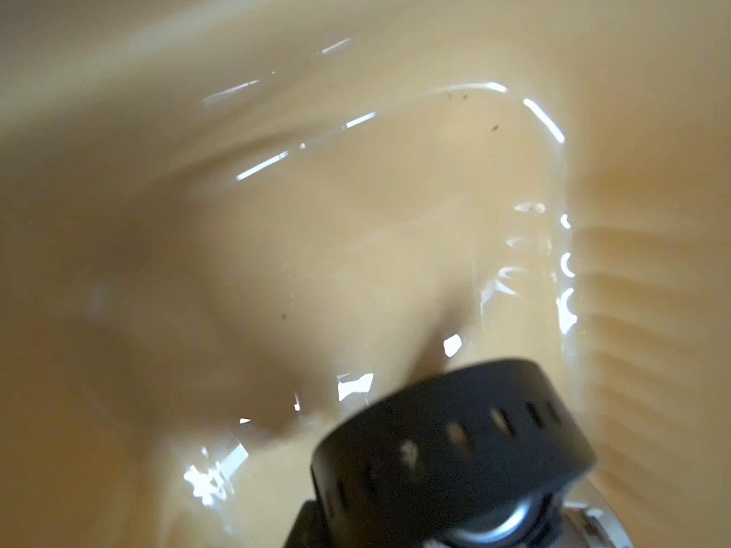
Q1. Looking at this photo, what's the depth of the spot at pixel (186, 409) in inches? Digits only.
A1. 3.8

Q2. Could you check if the spot at pixel (170, 268) is closer to the camera than 1.5 inches?
A2. no

Q3. How far back from the lens is the spot at pixel (505, 229) in inches? Digits only.
A3. 4.9

Q4. distance camera the spot at pixel (533, 88)
[inches] Digits only.
A4. 4.4

